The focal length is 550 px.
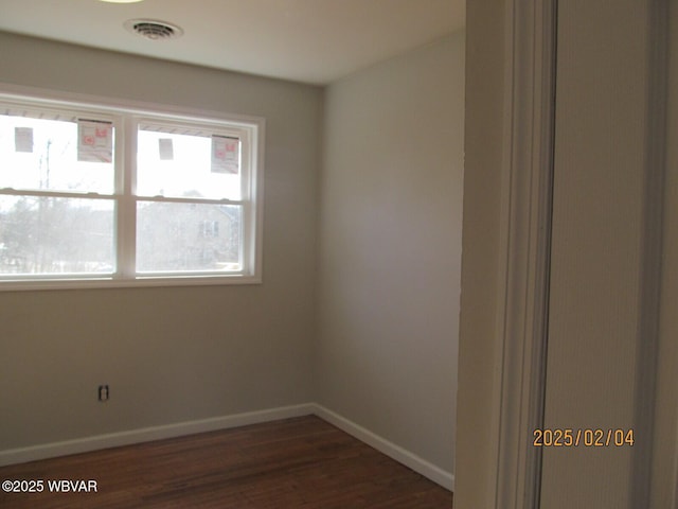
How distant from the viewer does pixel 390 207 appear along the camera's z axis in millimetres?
3615

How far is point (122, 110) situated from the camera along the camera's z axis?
3.64m

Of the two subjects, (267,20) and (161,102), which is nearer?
(267,20)

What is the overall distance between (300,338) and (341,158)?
1448mm

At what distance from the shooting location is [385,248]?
144 inches

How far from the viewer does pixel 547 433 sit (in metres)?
0.62

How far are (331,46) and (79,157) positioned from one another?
5.81 feet

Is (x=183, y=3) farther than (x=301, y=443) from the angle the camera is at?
No

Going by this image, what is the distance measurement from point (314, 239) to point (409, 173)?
3.97ft

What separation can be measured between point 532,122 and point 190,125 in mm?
3617

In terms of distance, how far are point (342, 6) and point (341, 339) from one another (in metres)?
2.33

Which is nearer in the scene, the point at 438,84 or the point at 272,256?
the point at 438,84

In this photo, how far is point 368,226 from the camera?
3.83 meters

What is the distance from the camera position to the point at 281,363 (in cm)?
429

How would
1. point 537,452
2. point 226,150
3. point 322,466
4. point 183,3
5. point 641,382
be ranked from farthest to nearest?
point 226,150 → point 322,466 → point 183,3 → point 537,452 → point 641,382

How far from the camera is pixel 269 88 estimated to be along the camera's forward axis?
4133 millimetres

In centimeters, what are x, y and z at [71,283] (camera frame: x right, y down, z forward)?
(-170, 19, 349)

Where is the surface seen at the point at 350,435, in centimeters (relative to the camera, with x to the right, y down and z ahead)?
(8, 131, 397)

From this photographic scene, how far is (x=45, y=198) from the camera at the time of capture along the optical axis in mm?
3475

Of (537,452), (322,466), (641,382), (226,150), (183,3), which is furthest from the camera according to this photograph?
(226,150)

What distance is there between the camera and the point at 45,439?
11.3 ft

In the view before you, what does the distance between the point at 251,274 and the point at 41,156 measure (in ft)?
5.21

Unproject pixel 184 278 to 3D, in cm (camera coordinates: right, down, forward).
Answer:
(-109, 17, 387)
